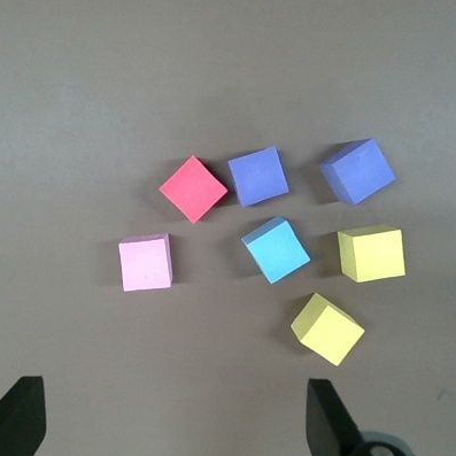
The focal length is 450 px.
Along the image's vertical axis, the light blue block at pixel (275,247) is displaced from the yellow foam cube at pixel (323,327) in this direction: up.
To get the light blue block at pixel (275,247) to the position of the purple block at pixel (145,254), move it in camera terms 16.3 cm to the left, 0.9 cm down and 0.1 cm back.
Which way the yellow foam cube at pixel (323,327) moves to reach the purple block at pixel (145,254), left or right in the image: left.
